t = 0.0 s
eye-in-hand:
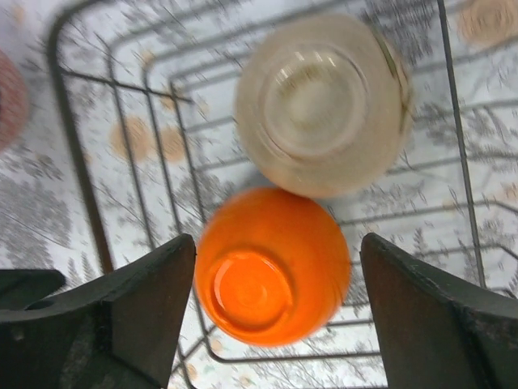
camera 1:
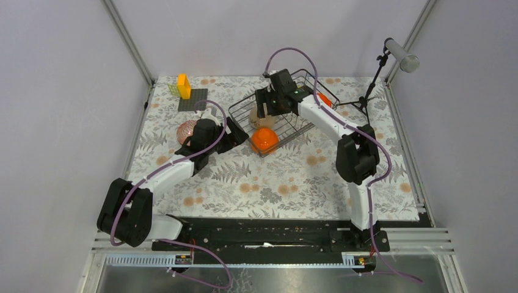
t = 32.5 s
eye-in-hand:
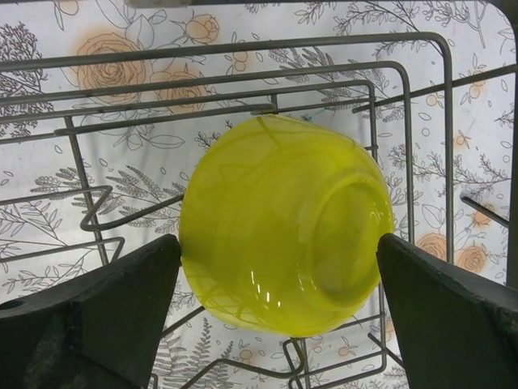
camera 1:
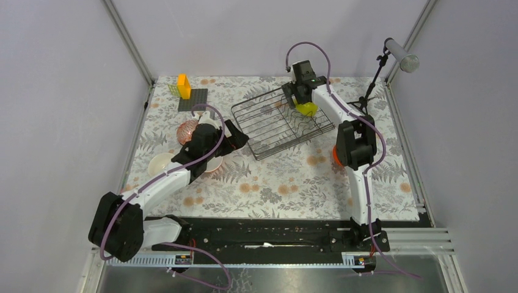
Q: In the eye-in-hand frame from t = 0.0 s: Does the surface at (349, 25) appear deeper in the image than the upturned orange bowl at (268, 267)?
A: no
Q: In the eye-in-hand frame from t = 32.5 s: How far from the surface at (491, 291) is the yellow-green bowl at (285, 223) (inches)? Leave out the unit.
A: 2.8
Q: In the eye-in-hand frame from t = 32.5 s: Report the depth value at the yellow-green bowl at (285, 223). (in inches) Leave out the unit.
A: 5.3
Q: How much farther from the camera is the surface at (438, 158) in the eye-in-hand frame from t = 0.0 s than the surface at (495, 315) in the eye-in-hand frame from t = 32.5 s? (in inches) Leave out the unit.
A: 6.9
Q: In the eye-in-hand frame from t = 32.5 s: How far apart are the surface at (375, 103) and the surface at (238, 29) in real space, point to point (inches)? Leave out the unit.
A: 4.0
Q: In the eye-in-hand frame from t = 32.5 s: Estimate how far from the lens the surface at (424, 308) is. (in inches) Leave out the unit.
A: 3.9
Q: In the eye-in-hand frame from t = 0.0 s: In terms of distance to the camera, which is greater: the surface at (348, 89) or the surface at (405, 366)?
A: surface at (348, 89)
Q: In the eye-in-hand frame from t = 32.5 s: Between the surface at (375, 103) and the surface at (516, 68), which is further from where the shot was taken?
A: surface at (375, 103)
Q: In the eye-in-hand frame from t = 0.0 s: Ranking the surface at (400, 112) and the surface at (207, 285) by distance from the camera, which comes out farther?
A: surface at (207, 285)
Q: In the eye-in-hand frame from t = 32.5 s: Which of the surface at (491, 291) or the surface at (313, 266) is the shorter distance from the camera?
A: surface at (491, 291)
